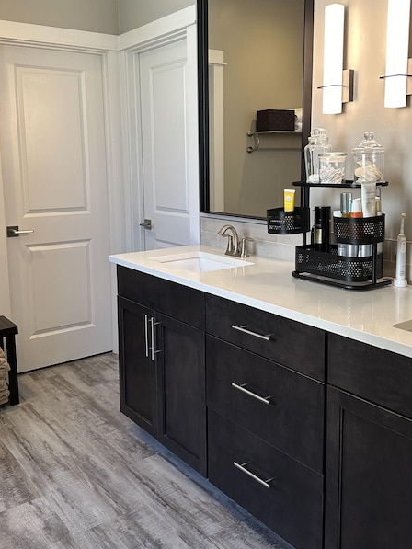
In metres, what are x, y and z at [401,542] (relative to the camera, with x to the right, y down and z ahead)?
(0.52, 0.70, 1.52)

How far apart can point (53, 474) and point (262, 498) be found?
101 centimetres

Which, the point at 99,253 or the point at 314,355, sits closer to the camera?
the point at 314,355

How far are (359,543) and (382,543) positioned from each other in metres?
0.09

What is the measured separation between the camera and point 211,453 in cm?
225

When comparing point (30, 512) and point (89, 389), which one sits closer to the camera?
point (30, 512)

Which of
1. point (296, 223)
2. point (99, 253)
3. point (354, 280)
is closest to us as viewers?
point (354, 280)

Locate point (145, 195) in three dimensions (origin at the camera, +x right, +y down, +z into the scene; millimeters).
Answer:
(-404, -532, 3701)

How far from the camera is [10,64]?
3285mm

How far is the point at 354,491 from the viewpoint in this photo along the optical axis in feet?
5.37

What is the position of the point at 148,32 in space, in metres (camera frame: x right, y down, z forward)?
(-0.35, -1.46, 3.26)

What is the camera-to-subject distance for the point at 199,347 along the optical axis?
2227 millimetres

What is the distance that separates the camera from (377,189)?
202cm

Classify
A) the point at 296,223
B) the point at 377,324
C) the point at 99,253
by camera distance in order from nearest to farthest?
the point at 377,324
the point at 296,223
the point at 99,253

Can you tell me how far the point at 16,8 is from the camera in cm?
320

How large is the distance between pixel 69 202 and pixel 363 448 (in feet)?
8.57

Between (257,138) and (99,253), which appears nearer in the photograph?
(257,138)

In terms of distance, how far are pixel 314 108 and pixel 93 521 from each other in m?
1.88

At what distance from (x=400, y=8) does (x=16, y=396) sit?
2.70 metres

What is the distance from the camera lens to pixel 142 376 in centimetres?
266

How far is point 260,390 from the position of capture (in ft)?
6.37

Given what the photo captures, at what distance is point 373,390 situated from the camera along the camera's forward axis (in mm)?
1524

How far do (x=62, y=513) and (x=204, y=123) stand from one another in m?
1.97
